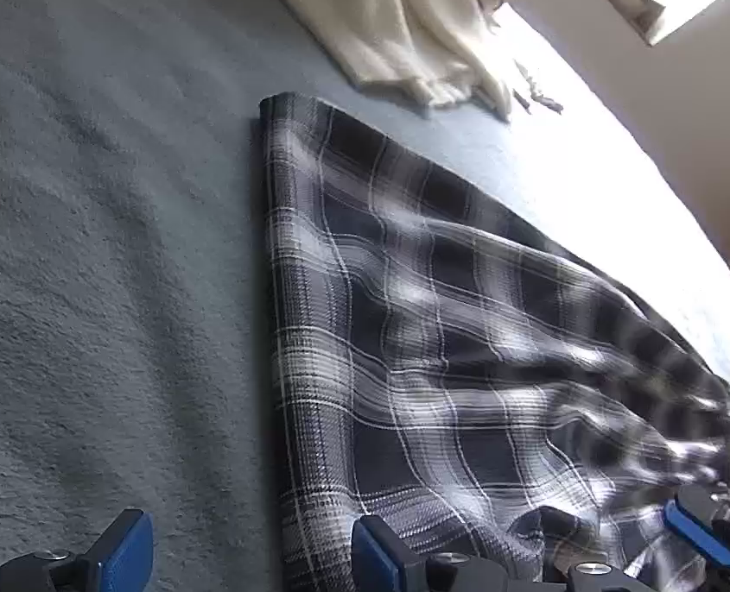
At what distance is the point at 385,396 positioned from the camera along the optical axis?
25.1 cm

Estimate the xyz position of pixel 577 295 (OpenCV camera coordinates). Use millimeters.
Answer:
(127, -3, 369)

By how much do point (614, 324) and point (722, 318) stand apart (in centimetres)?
63.4

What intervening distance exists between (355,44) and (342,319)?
23.7 centimetres

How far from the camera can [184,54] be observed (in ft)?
0.97

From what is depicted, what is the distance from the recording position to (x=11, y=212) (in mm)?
188

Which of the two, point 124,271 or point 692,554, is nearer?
point 124,271

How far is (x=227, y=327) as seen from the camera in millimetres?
226

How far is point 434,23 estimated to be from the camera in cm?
50.4

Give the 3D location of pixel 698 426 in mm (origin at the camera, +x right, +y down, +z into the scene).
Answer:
(268, 93, 455)

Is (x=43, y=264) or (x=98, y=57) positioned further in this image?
(x=98, y=57)

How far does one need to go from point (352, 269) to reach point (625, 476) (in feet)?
0.69

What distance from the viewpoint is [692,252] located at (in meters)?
0.94

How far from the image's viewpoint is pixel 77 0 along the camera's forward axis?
0.861 ft

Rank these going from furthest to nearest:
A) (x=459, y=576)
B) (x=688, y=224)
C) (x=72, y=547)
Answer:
(x=688, y=224)
(x=72, y=547)
(x=459, y=576)

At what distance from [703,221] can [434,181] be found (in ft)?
5.93

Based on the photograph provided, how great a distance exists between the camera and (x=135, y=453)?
178mm

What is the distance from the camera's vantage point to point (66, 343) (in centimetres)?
17.9

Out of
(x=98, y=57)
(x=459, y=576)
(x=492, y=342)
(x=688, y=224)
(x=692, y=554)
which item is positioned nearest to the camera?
(x=459, y=576)

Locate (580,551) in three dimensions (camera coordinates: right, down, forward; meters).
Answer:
(0.101, 0.110, 0.262)

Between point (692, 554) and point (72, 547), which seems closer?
point (72, 547)

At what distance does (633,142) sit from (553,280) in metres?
0.83

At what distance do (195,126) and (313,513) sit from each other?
17.3cm
